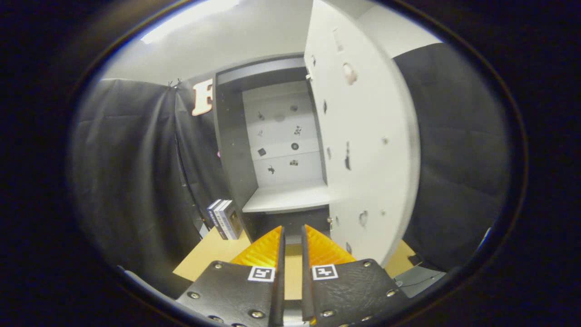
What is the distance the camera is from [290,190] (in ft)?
2.19

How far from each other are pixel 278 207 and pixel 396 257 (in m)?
0.58

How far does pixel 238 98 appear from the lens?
0.63 meters

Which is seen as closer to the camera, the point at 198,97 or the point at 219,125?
the point at 219,125

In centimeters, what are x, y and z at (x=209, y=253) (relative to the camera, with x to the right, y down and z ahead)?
(-47.6, 54.3, 60.6)

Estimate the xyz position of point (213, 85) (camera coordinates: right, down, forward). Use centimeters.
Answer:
(-30.1, -35.7, 40.3)

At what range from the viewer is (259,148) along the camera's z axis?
74.5 cm

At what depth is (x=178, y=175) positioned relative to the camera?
2.878 feet

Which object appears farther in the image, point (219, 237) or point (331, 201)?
point (219, 237)

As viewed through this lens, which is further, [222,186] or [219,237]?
[222,186]

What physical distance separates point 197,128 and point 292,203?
91.2 centimetres

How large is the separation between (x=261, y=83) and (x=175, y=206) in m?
1.08

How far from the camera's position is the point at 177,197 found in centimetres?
83.4

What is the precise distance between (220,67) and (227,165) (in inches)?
38.73

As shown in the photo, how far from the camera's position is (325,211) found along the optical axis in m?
0.77

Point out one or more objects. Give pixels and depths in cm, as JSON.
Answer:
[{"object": "cabinet", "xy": [231, 150], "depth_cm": 52.3}, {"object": "tan desk", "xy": [213, 254], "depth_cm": 60.2}, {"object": "small box", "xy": [224, 219], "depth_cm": 71.8}, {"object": "pale shelf", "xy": [286, 198], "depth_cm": 57.5}]

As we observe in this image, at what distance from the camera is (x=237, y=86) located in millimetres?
535

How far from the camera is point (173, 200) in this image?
0.80 meters
